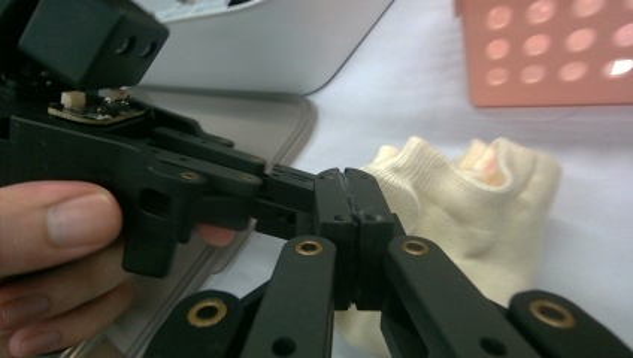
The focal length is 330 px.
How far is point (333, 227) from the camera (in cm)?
7.8
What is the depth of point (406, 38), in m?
0.26
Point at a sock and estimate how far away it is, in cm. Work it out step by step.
Pixel: (463, 202)
Edge pixels: (410, 139), (541, 245)
Size in the image = sqrt((541 - 410)**2 + (245 - 139)**2) = 169 px
Physical size ~ 5.1 cm
Depth = focal length * physical size / size in the image = 330 * 5.1 / 169 = 10.0 cm
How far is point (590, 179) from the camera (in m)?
0.13
